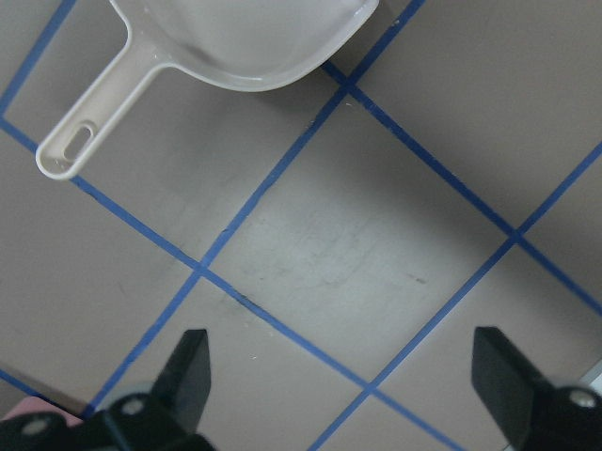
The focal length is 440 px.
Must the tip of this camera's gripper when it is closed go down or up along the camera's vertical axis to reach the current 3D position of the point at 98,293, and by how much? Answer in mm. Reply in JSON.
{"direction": "down", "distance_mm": 35}

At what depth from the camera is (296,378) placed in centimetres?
50.0

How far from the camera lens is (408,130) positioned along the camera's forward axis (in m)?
0.434

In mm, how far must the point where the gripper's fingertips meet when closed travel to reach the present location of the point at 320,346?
346

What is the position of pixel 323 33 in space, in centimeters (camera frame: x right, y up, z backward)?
(1.3, 17.5, -40.1)

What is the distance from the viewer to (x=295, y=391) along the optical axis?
505 millimetres

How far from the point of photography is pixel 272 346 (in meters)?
0.488

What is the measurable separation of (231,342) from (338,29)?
1.111 ft

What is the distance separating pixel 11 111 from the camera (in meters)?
0.413

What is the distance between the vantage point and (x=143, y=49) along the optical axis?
0.350 meters

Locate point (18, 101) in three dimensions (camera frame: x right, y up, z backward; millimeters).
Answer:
(-273, 116, -411)

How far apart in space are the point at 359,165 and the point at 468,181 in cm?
11.4

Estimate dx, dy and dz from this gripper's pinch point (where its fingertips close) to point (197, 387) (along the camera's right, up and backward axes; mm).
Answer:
(-43, -8, 34)

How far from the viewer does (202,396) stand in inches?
5.25

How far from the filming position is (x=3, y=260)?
450 millimetres

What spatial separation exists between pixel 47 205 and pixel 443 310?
428 mm

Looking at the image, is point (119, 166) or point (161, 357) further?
point (161, 357)

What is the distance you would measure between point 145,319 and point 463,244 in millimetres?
350

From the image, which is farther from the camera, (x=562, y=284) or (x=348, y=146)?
(x=562, y=284)

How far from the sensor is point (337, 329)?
48.6cm

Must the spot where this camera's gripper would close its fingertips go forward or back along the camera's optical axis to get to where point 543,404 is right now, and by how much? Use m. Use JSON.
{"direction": "back", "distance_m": 0.063}

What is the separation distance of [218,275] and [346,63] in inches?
9.81

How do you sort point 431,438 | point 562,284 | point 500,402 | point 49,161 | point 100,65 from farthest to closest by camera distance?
point 431,438, point 562,284, point 100,65, point 49,161, point 500,402

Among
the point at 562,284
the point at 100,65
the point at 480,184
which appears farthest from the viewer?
the point at 562,284

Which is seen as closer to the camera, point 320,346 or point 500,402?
point 500,402

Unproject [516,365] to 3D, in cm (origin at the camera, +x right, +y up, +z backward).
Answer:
(5.4, -3.7, -11.4)

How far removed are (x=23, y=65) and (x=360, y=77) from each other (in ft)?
1.026
